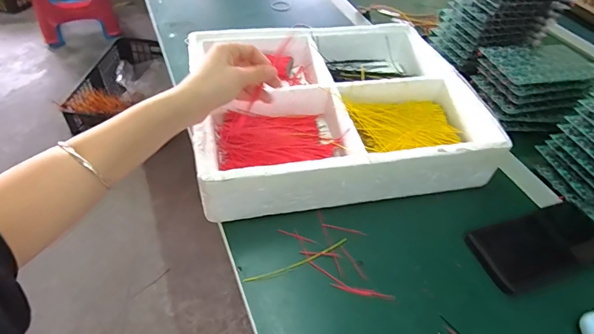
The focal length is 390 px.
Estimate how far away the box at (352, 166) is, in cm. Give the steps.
Edge pixels: (197, 178), (508, 136)
Actual span: about 45.3 cm
Span in pixels = sqrt((508 - 197)^2 + (178 - 136)^2) = 314 px
Distance from the camera = focal length * actual span / span in pixels = 390 * 45.3 / 314 = 56.3 cm
